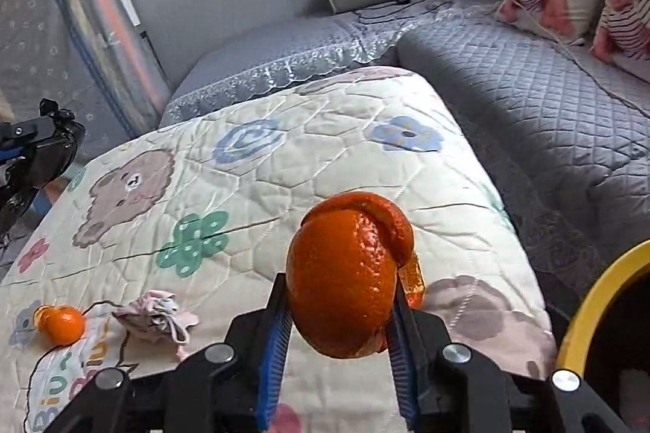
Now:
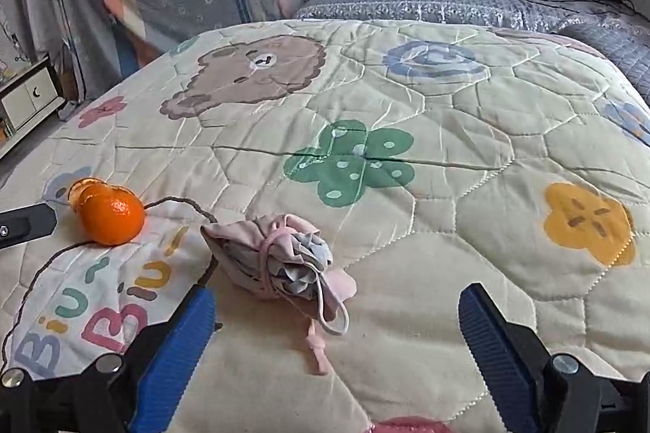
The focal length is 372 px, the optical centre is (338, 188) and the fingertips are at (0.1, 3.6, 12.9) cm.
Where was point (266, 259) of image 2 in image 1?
[144, 318]
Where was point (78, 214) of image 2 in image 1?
[43, 331]
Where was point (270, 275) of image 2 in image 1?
[148, 326]
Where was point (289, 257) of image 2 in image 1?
[151, 312]
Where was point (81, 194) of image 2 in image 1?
[41, 317]
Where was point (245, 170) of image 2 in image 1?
[134, 270]
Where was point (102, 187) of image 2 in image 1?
[53, 309]
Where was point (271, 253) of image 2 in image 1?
[145, 314]
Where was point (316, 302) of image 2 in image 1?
[171, 332]
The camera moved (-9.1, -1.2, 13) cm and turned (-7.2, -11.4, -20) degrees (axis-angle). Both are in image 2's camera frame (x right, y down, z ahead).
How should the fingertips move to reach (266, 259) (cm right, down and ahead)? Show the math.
In image 1: (144, 318)
Lens distortion: too large to triangulate
Depth by eye ~ 16.7 cm
Right of the camera = (x - centre x) * depth / focal length = (266 - 338) * 16.7 / 372 = -3.2 cm
Down from the camera = (y - centre y) * depth / focal length = (259 - 188) * 16.7 / 372 = 3.2 cm
Offset = (right, down, depth) - fingertips = (-3.2, 3.2, 16.7) - (0.1, 3.6, 12.9) = (-3.3, -0.4, 3.8) cm
Between the fingers? no
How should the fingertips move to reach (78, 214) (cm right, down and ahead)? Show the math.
In image 1: (43, 331)
Lens distortion: too large to triangulate
Depth by eye ~ 23.6 cm
Right of the camera ~ -20.2 cm
Down from the camera ~ 2.0 cm
Offset = (right, down, depth) - fingertips = (-20.2, 2.0, 23.6) - (0.1, 3.6, 12.9) = (-20.3, -1.6, 10.7) cm
Between the fingers? no
